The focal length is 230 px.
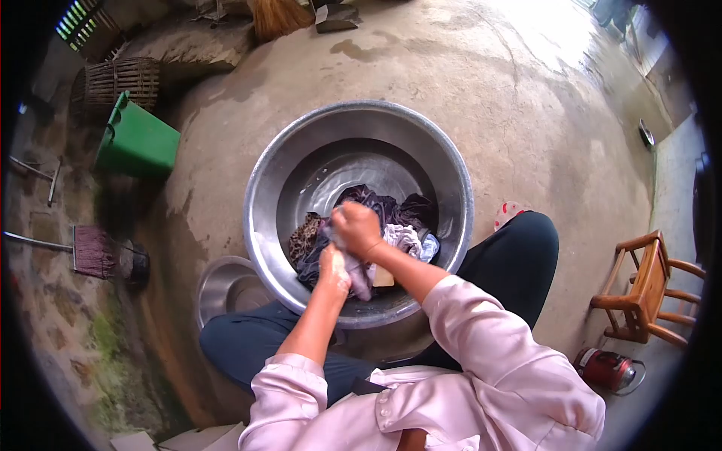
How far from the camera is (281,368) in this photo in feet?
0.90

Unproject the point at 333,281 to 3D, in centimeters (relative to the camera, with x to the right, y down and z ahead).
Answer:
(-4.7, 12.4, 39.9)

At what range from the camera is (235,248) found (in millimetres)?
821

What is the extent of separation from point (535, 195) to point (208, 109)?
171.2cm

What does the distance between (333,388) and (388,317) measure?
24.5 centimetres

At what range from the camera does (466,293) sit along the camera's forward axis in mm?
310

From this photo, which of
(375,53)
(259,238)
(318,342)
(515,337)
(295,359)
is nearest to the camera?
(515,337)

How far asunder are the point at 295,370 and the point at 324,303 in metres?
0.13

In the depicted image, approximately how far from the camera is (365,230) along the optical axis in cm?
43.9

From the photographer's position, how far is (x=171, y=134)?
1024 mm

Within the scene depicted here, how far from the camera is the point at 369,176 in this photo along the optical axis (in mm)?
791

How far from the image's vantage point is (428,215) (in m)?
0.72

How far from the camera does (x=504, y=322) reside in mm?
246

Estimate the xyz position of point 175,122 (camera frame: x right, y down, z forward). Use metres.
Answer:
(-1.261, -0.613, 1.130)

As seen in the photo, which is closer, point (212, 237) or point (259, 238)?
point (259, 238)

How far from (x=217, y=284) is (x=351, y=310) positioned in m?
0.53

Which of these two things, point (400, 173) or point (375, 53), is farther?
point (375, 53)

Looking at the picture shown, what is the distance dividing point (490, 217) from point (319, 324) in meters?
0.67

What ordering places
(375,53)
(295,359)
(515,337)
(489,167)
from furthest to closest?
(375,53)
(489,167)
(295,359)
(515,337)

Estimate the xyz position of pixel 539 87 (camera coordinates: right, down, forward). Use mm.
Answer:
(937, -651, 798)

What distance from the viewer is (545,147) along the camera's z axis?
2.388 ft

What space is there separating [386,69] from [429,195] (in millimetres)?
644
